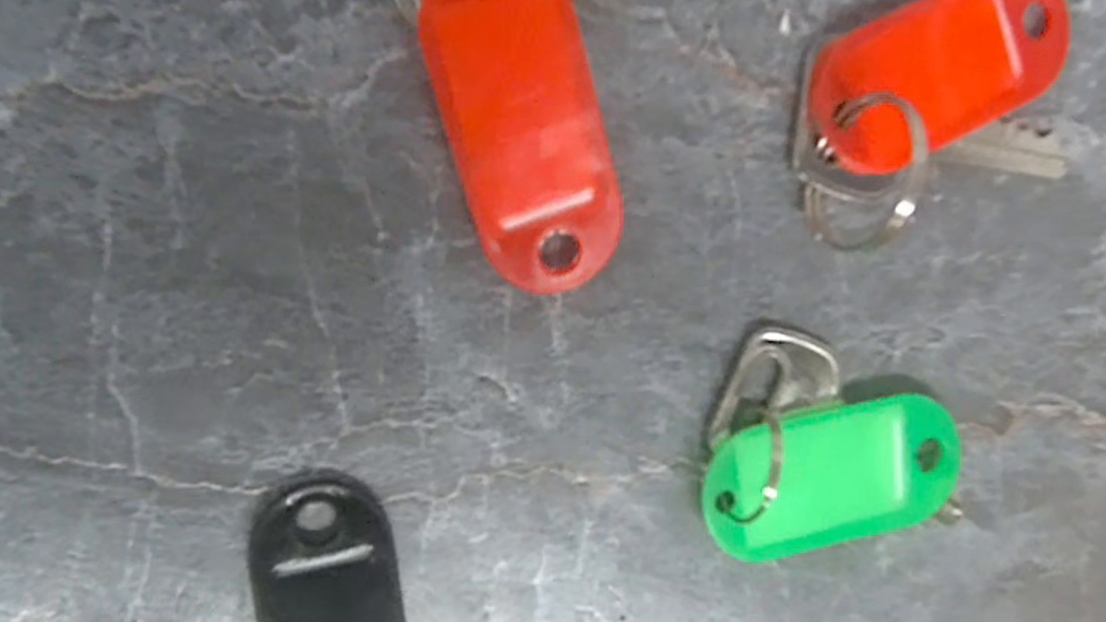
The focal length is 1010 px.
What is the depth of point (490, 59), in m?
0.141
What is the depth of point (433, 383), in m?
0.155
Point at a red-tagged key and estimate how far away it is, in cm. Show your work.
Position in the image: (968, 47)
Endpoints: (908, 5), (972, 129)
Size in the image = √((972 - 908)² + (129 - 5)²) = 140 px
True size ≈ 2.2 cm
Distance = focal length · true size / size in the image = 1010 · 2.2 / 140 = 15.9 cm
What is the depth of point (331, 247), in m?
0.148
